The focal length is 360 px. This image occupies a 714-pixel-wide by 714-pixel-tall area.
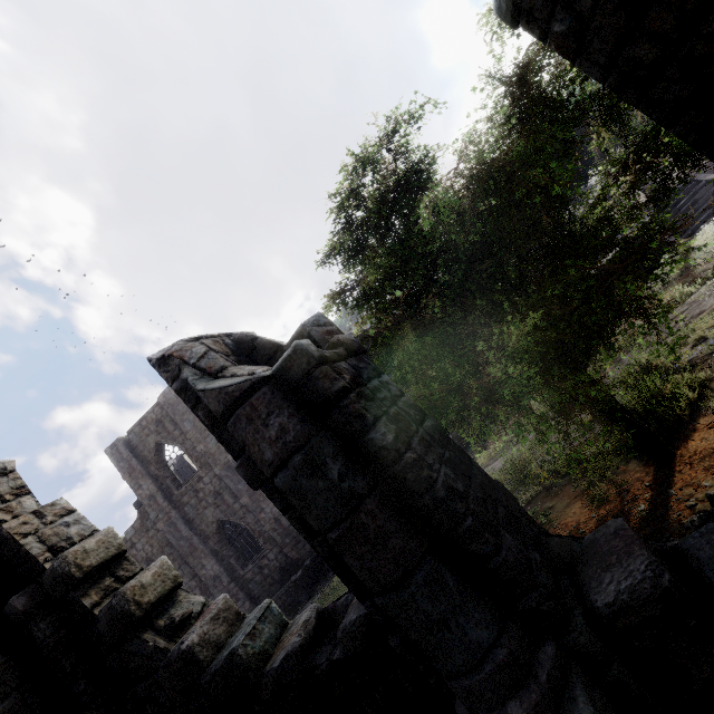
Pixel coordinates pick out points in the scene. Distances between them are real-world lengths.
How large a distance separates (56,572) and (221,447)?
16.7 m

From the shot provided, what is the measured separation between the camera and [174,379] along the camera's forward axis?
348cm

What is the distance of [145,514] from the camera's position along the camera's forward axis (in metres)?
21.3

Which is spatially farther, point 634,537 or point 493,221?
point 493,221

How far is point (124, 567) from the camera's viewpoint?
17.0 feet

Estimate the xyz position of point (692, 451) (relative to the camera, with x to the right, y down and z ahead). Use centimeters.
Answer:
(576, 162, 613)

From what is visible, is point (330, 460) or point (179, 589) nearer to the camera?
point (330, 460)

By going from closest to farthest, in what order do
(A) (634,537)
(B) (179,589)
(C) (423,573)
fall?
(C) (423,573), (A) (634,537), (B) (179,589)

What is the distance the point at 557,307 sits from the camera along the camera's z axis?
3.65m

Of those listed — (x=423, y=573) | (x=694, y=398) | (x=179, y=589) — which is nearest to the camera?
(x=423, y=573)

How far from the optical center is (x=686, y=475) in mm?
5742

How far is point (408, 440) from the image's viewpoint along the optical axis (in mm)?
3088

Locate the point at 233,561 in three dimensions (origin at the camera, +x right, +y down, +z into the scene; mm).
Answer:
(-7014, 11648, 20312)

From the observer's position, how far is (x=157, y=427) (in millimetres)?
21750

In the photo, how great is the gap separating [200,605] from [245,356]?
349cm

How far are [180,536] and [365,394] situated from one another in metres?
22.5

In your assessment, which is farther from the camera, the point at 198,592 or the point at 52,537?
the point at 198,592

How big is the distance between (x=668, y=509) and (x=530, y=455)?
4.71 metres

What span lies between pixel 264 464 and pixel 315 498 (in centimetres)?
50

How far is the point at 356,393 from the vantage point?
122 inches

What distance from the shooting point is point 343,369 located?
130 inches

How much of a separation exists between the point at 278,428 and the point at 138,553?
80.9ft

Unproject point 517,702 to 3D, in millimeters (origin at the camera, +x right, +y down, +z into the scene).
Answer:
(1061, 2288, 2365)
